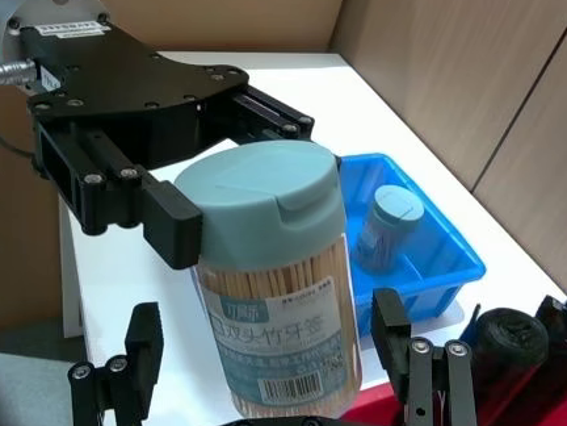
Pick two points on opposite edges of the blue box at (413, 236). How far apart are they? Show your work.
Physical size ≈ 14.8 cm
Edge pixels: (406, 175), (424, 319)
Size in the image = √((424 - 406)² + (319 - 175)²) = 145 px
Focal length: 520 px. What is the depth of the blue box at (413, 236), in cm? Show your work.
Depth = focal length × physical size / size in the image = 520 × 14.8 / 145 = 53.1 cm
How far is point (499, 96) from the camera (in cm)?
62.8
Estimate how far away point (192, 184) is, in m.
0.150
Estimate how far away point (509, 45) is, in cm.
60.9
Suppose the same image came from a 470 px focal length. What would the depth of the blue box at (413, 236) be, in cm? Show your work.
Depth = focal length × physical size / size in the image = 470 × 14.8 / 145 = 48.0 cm
